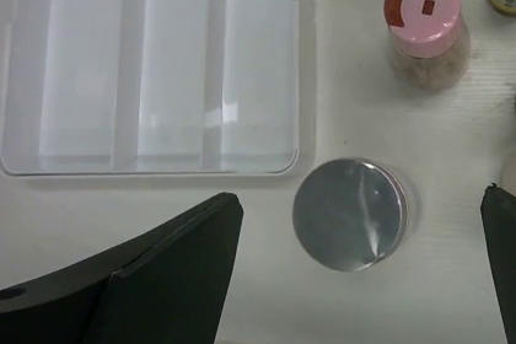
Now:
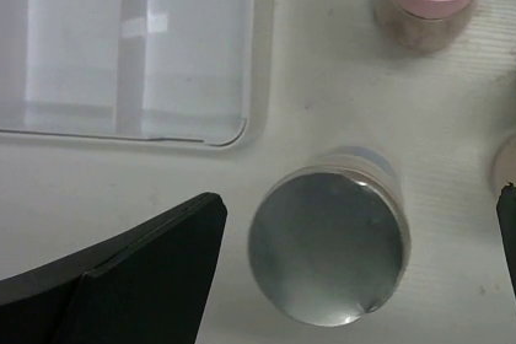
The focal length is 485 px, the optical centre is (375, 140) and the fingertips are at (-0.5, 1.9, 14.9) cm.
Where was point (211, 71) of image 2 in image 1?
[271, 121]
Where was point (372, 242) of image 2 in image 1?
[378, 207]
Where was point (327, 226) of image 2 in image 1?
[346, 197]
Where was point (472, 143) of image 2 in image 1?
[482, 160]
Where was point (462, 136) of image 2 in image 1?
[473, 156]
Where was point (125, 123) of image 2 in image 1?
[208, 163]
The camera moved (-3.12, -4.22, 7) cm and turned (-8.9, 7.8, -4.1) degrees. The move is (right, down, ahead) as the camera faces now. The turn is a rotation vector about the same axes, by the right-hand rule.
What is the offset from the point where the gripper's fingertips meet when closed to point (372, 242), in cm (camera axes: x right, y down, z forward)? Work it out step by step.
Match in image 1: (378, 207)
Lens distortion: small
Without the rotation = (378, 207) rotated by (8.9, -7.8, 4.1) degrees = (310, 129)
Disparity in y = 129 - 242 = -113 px
Pixels from centre = 129 - 140 = -11 px
Depth = (focal length * move down - pixels from centre * move ahead) / disparity = (485 * (-4.22) - (-11) * 7) / (-113) = (-2046.7 - (-77)) / (-113) = -1969.7 / (-113) = 17.4 cm
Right of the camera = (x - centre x) * depth / focal length = (372 - 375) * 17.4 / 485 = -0.1 cm
Down from the camera = (y - centre y) * depth / focal length = (242 - 140) * 17.4 / 485 = 3.7 cm
Offset = (right, down, depth) - fingertips = (-0.1, 3.7, 17.4) - (-0.5, 1.9, 14.9) = (0.4, 1.8, 2.5) cm
Is that point where the fingertips would close? no
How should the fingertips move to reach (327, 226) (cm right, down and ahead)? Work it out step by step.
Match in image 1: (346, 197)
Lens distortion: small
Without the rotation = (346, 197) rotated by (8.9, -7.8, 4.1) degrees = (278, 117)
Disparity in y = 117 - 226 = -109 px
Pixels from centre = 117 - 140 = -23 px
Depth = (focal length * move down - pixels from centre * move ahead) / disparity = (485 * (-4.22) - (-23) * 7) / (-109) = (-2046.7 - (-161)) / (-109) = -1885.7 / (-109) = 17.3 cm
Right of the camera = (x - centre x) * depth / focal length = (327 - 375) * 17.3 / 485 = -1.7 cm
Down from the camera = (y - centre y) * depth / focal length = (226 - 140) * 17.3 / 485 = 3.1 cm
Offset = (right, down, depth) - fingertips = (-1.7, 3.1, 17.3) - (-0.5, 1.9, 14.9) = (-1.2, 1.2, 2.4) cm
Is that point where the fingertips would close? no
